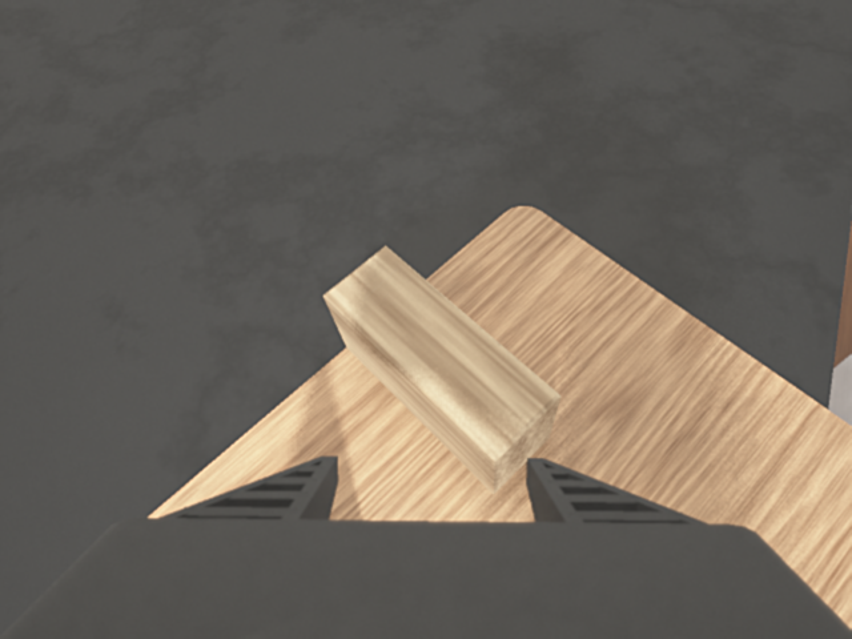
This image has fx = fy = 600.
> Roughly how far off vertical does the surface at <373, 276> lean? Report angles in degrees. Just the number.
90
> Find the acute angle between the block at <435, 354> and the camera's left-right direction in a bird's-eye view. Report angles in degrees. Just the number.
47
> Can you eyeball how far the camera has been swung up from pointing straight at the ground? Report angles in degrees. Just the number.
29
